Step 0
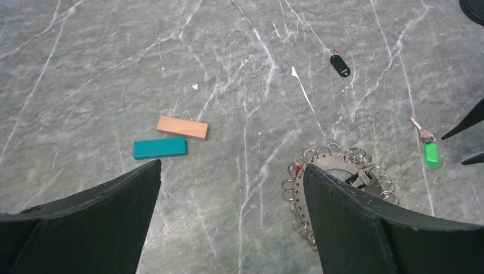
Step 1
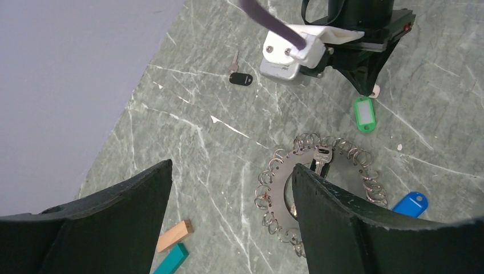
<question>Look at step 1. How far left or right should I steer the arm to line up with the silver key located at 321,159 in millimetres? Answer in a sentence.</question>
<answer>The lateral offset of the silver key located at 321,159 from the gripper fingertips is 114 millimetres to the right.</answer>
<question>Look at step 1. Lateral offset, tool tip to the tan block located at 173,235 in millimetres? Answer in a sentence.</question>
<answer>The lateral offset of the tan block located at 173,235 from the gripper fingertips is 110 millimetres to the left.</answer>
